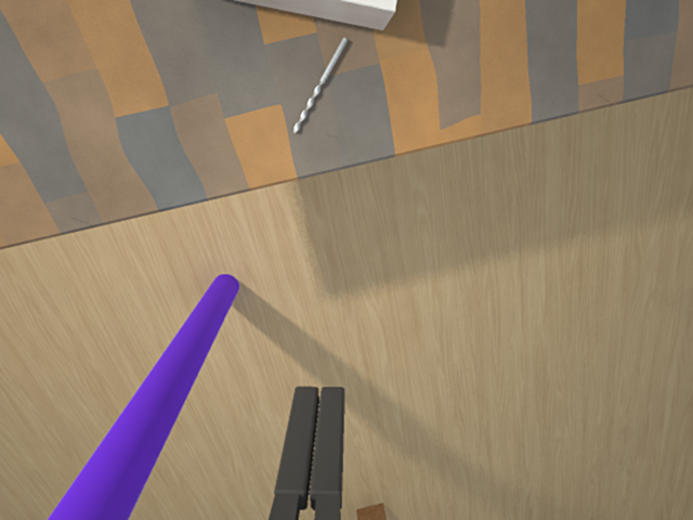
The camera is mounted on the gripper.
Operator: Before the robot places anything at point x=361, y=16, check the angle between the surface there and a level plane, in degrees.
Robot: around 90 degrees
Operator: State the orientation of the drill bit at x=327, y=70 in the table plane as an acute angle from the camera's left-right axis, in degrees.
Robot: around 58 degrees
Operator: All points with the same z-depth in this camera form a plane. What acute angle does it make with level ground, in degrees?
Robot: around 20 degrees
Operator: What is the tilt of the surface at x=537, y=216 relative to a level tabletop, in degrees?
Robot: around 0 degrees
